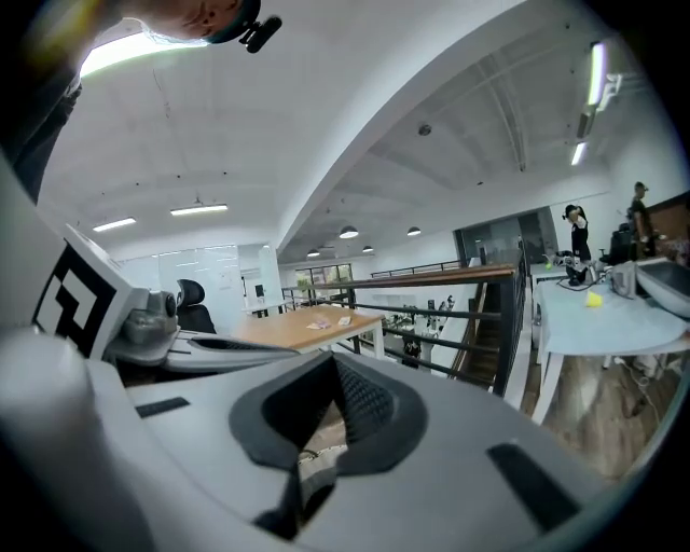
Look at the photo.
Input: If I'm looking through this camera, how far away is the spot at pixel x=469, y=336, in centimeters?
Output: 329.6
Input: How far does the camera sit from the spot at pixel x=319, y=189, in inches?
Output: 71.3
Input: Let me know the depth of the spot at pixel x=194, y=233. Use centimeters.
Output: 323.7
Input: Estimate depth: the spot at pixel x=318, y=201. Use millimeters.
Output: 2113
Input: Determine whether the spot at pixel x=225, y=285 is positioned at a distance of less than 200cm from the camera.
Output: No
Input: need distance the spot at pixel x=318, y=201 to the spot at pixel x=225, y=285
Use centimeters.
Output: 320.0
